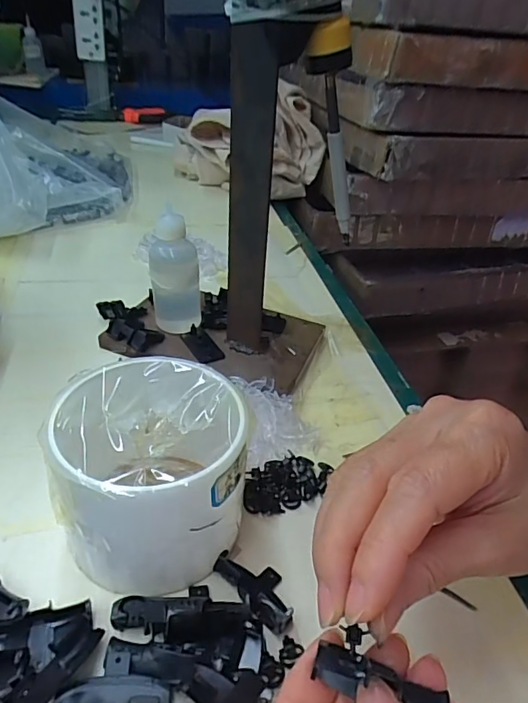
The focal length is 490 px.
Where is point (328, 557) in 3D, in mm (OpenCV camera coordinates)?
(21, 67, 161)

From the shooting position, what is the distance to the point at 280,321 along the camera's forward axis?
399 millimetres

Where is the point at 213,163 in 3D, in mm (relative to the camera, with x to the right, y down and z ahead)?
(-69, -253, 663)

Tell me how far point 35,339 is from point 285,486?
22.4 centimetres

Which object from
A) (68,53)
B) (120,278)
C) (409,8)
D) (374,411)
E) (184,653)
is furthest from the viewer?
(68,53)

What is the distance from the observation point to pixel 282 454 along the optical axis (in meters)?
0.29

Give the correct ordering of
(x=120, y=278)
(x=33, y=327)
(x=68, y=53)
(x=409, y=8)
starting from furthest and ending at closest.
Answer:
(x=68, y=53) > (x=409, y=8) > (x=120, y=278) > (x=33, y=327)

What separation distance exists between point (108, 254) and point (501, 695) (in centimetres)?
46.5

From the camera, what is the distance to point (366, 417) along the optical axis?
0.33m

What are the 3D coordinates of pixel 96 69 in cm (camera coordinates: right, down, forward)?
(-32.5, -54.6, 95.2)

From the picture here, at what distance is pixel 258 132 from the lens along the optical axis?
27.8 cm

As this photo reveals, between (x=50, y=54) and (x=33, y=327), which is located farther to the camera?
(x=50, y=54)

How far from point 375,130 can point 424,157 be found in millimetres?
66

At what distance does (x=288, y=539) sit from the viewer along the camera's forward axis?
25.3 cm

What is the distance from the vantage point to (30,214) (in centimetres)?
46.6

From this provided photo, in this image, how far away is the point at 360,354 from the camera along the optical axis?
393mm

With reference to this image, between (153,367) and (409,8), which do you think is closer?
(153,367)

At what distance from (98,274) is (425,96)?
0.41 metres

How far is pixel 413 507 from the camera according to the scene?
0.15 meters

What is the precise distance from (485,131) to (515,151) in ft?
0.19

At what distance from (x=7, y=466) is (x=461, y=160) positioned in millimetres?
586

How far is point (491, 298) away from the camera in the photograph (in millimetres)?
692

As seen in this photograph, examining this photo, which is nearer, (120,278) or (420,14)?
(120,278)
